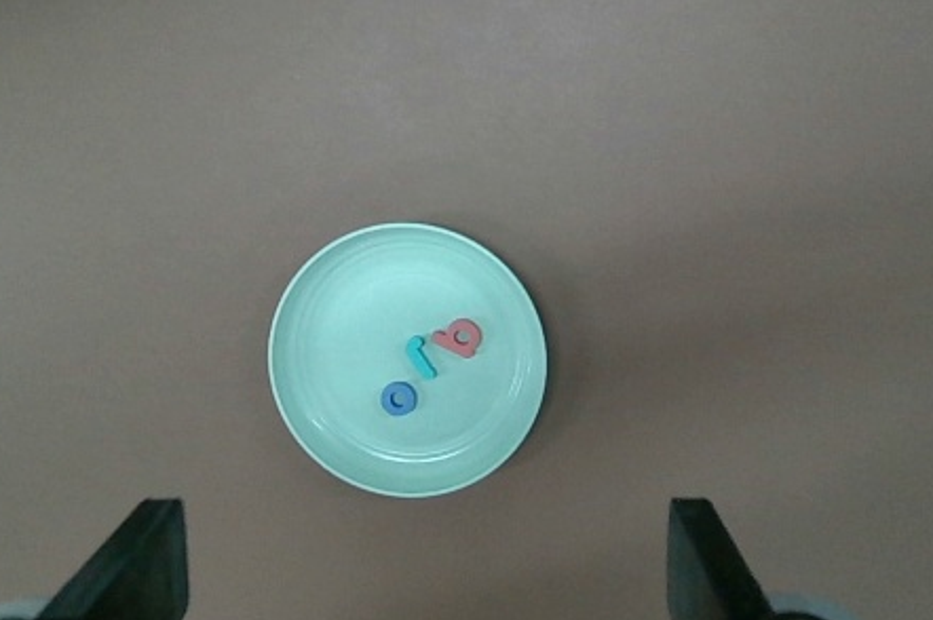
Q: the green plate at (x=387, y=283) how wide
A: approximately 19.7 cm
